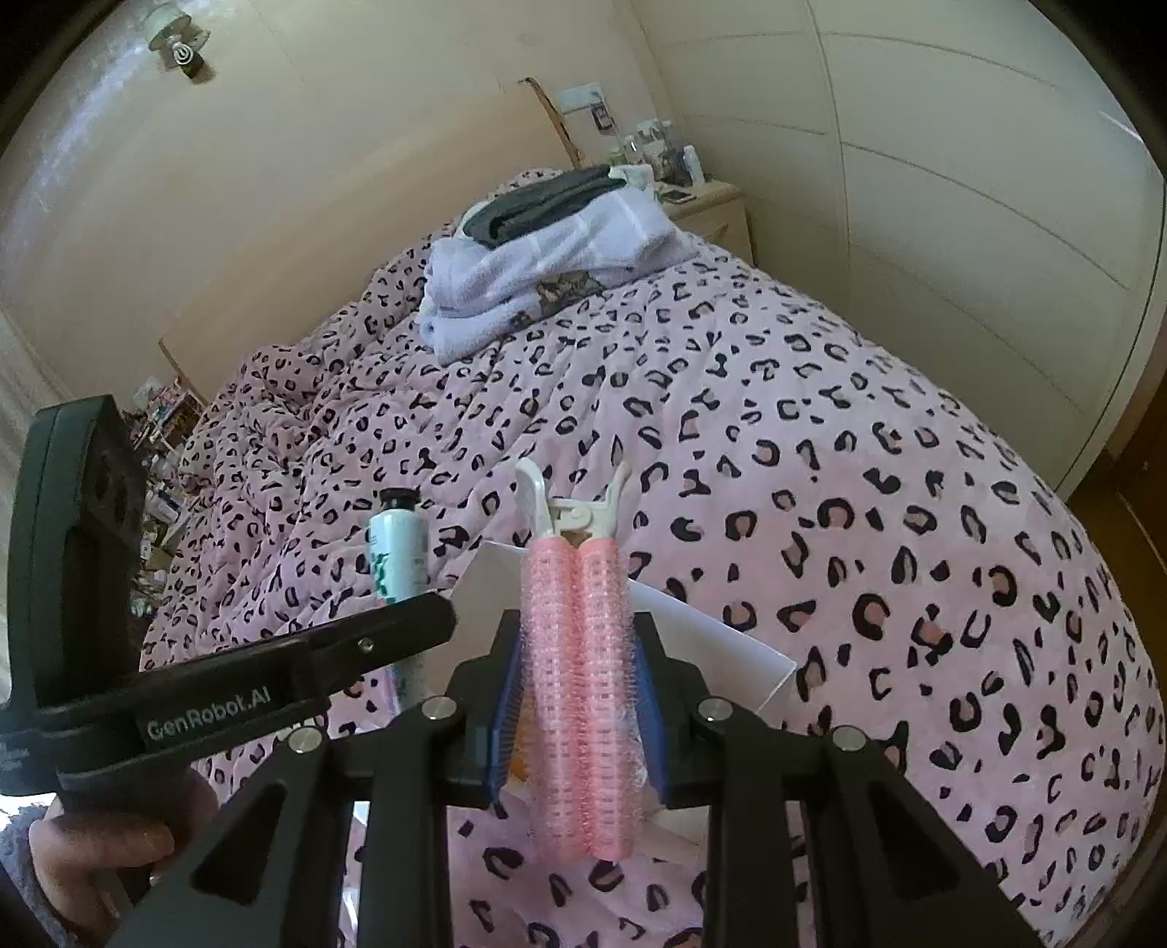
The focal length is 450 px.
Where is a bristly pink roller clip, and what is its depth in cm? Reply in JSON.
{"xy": [577, 617], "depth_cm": 10.7}
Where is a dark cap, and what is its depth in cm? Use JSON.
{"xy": [399, 498], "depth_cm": 16.7}
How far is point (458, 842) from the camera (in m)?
0.314
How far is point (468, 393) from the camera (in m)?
0.702
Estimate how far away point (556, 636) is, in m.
0.103
